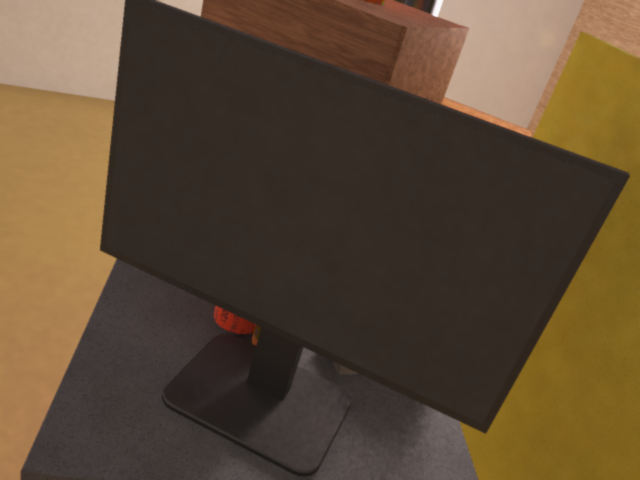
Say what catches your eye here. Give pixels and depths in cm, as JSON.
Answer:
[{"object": "monitor", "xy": [334, 230], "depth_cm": 66.6}]

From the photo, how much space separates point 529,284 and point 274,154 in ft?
0.977

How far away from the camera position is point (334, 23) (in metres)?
0.855

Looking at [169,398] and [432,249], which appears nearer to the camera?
[432,249]

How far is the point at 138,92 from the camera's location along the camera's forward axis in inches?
27.18

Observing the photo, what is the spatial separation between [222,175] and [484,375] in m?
0.368

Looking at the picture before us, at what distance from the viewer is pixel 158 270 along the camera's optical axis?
781 millimetres

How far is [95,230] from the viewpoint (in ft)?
8.200

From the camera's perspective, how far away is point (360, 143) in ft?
2.026

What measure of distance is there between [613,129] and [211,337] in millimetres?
814

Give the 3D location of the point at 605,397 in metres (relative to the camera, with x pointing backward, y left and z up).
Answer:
(-0.995, -0.468, -0.258)

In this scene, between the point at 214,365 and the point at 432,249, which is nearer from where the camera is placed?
the point at 432,249

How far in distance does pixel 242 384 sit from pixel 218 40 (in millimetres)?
439

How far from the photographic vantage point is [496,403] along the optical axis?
2.217ft

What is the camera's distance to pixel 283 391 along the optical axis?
2.611ft

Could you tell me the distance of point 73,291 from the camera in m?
2.138

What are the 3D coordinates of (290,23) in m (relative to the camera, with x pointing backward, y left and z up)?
(-0.897, 0.044, 0.320)
